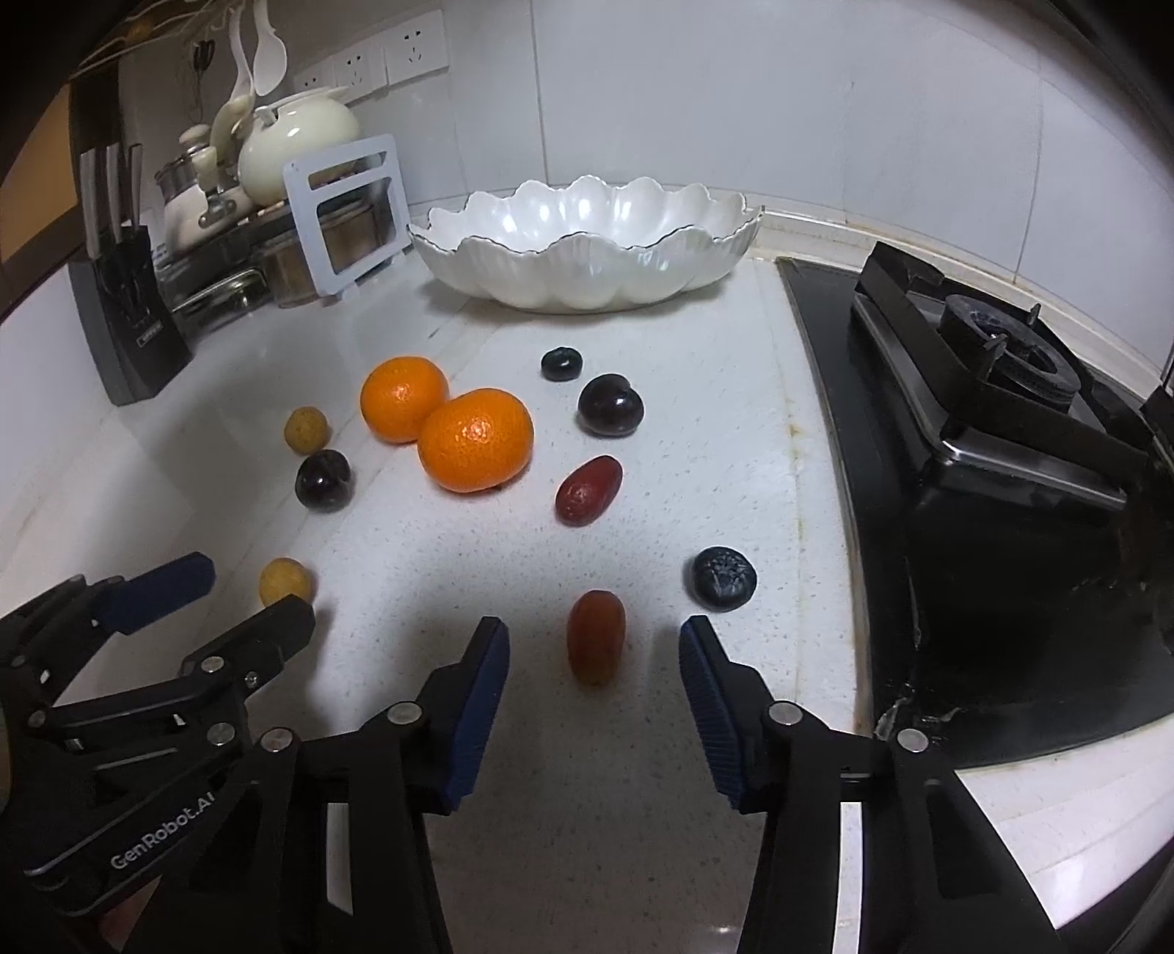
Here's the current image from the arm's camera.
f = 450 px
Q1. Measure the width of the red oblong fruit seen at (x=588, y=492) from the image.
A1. 1.8 cm.

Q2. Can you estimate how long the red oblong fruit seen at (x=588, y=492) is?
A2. 3.2 cm.

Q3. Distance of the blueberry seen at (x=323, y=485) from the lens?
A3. 17.0 cm.

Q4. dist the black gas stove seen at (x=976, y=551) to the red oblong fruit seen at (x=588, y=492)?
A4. 16.9 cm.

